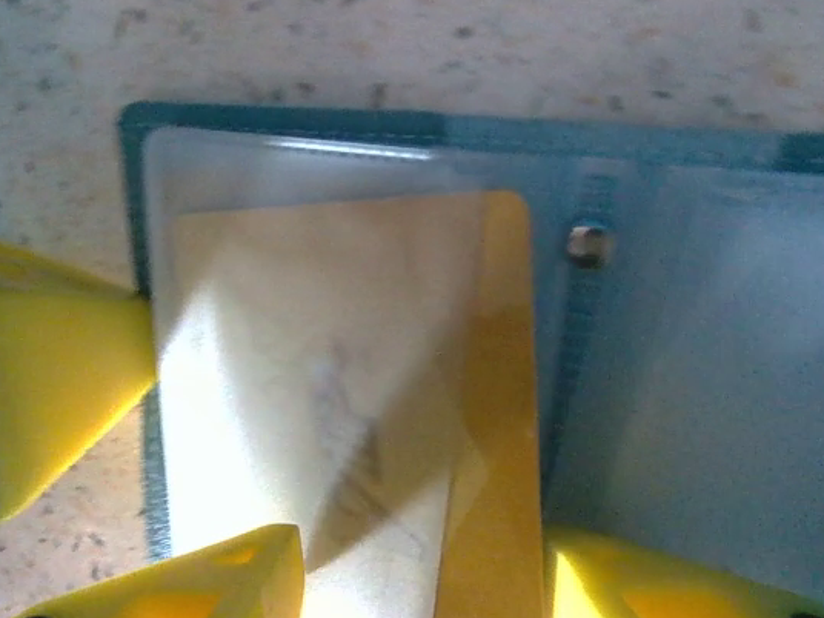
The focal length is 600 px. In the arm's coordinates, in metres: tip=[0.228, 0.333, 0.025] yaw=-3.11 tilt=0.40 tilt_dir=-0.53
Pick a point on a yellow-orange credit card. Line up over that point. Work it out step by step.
Yellow-orange credit card: pixel (505, 388)
Spot straight below the gripper: (425, 536)
Offset right in the picture ≈ 0.012 m
Offset up in the picture ≈ 0.026 m
Picture right, in the arm's axes = (cos(yaw), sin(yaw)) = (cos(-3.11), sin(-3.11)) = (-1.000, -0.032)
Picture up, in the arm's axes = (-sin(yaw), cos(yaw)) = (0.032, -1.000)
Move = offset right × picture right + offset up × picture up = 0.012 × (-1.000, -0.032) + 0.026 × (0.032, -1.000) = (-0.011, -0.026) m
Target = tip + move = (0.228, 0.333) + (-0.011, -0.026) = (0.217, 0.307) m
Length of the move = √((-0.011)² + (-0.026)²) = 0.028 m
Lined up to begin with (within 0.02 m)? 0.028 ≥ 0.02, so no
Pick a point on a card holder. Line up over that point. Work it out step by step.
Card holder: pixel (743, 418)
Spot straight below the gripper: (425, 536)
Offset right in the picture ≈ 0.044 m
Offset up in the picture ≈ 0.023 m
Picture right, in the arm's axes = (cos(yaw), sin(yaw)) = (cos(-3.11), sin(-3.11)) = (-1.000, -0.032)
Picture up, in the arm's axes = (-sin(yaw), cos(yaw)) = (0.032, -1.000)
Move = offset right × picture right + offset up × picture up = 0.044 × (-1.000, -0.032) + 0.023 × (0.032, -1.000) = (-0.043, -0.024) m
Target = tip + move = (0.228, 0.333) + (-0.043, -0.024) = (0.185, 0.309) m
Length of the move = √((-0.043)² + (-0.024)²) = 0.049 m
Lined up to begin with (within 0.02 m)? 0.049 ≥ 0.02, so no
